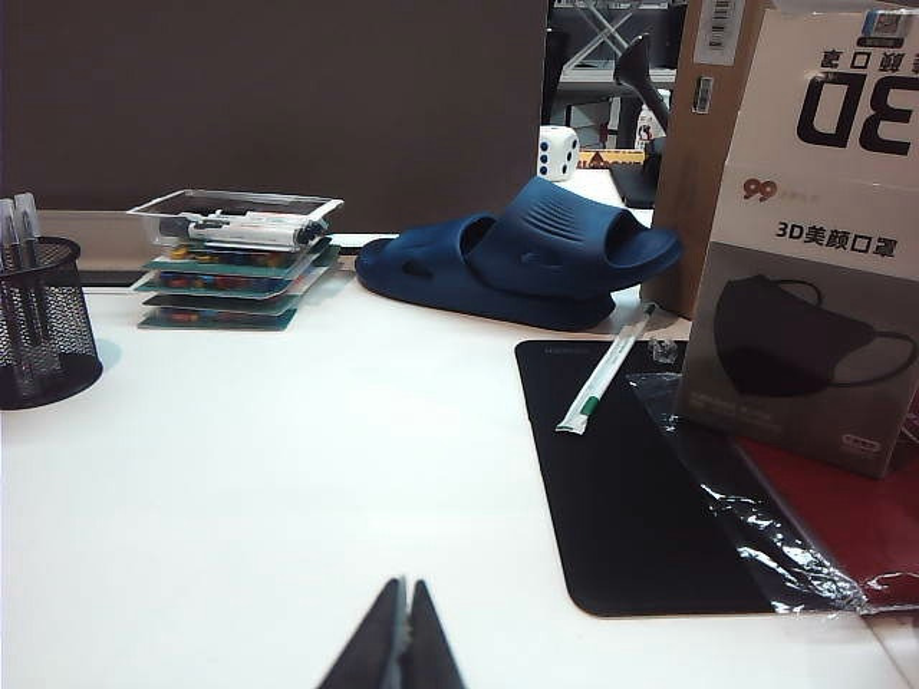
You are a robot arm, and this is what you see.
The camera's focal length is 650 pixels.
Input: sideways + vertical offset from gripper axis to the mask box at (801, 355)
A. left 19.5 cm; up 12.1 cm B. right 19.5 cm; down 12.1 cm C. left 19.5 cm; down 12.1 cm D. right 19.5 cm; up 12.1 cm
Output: B
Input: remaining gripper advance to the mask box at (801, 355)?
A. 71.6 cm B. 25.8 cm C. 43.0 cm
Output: B
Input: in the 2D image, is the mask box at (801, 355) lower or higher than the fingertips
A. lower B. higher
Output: B
